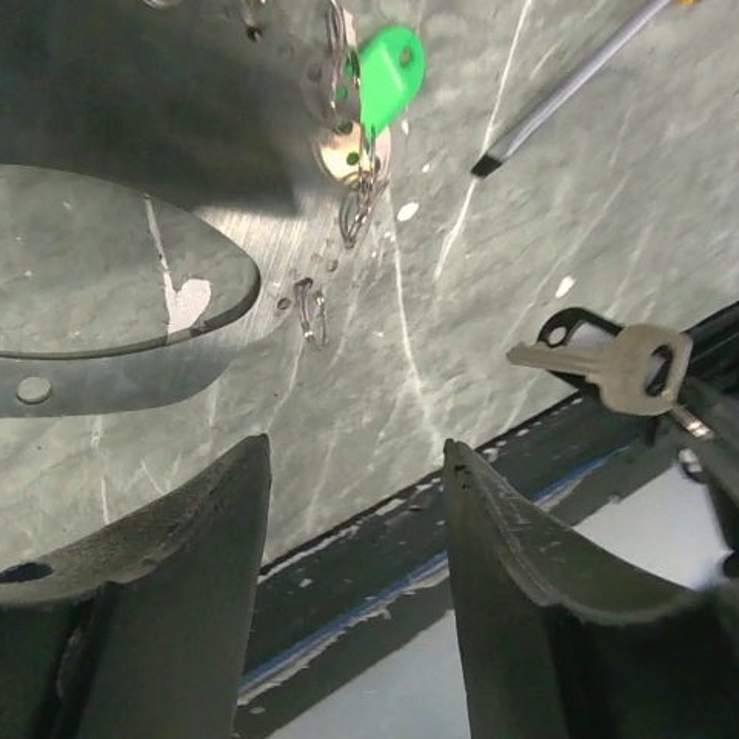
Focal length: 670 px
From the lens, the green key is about 18.9 cm away.
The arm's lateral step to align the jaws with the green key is 0.7 cm to the right.
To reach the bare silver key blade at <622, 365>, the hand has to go right.
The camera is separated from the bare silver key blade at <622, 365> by 17.2 cm.
